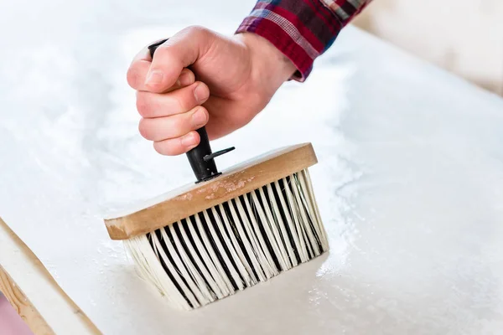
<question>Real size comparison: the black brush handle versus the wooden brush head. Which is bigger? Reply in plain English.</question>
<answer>the wooden brush head</answer>
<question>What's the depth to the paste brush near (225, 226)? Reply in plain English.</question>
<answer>Roughly 81.7 cm.</answer>
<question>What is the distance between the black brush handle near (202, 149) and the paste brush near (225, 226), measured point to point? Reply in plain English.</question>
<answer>Approximately 6.3 cm.</answer>
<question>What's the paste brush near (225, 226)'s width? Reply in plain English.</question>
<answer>14.7 cm or so.</answer>
